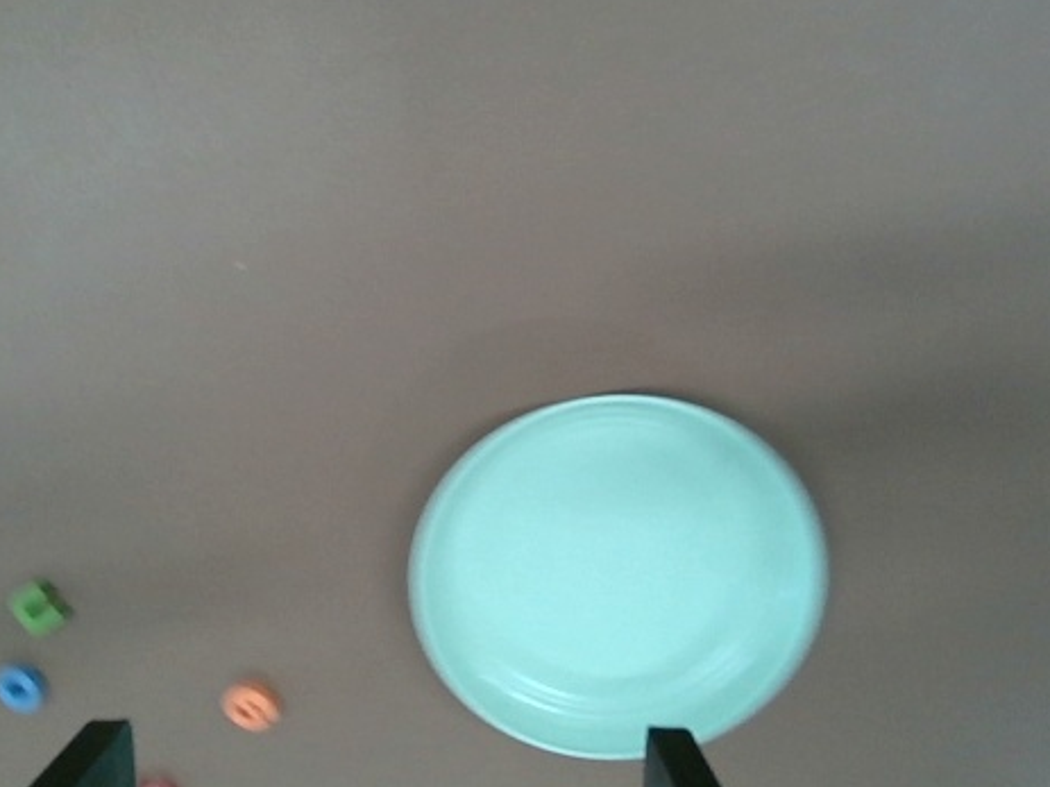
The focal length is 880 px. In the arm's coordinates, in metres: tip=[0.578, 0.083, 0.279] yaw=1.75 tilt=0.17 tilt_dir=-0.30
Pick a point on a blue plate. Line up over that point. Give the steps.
Blue plate: pixel (617, 565)
Going straight down, the gripper lands at: (470, 399)
Gap right in the picture ≈ 0.074 m
Gap up in the picture ≈ -0.087 m
Picture right, in the arm's axes = (cos(yaw), sin(yaw)) = (cos(1.75), sin(1.75)) = (-0.178, 0.984)
Picture up, in the arm's axes = (-sin(yaw), cos(yaw)) = (-0.984, -0.178)
Move = gap right × picture right + gap up × picture up = 0.074 × (-0.178, 0.984) + (-0.087) × (-0.984, -0.178) = (0.072, 0.088) m
Target = tip + move = (0.578, 0.083) + (0.072, 0.088) = (0.650, 0.171) m
Distance to move = √(0.072² + 0.088²) = 0.114 m
Lined up before moving (within 0.02 m)? 0.114 ≥ 0.02, so no
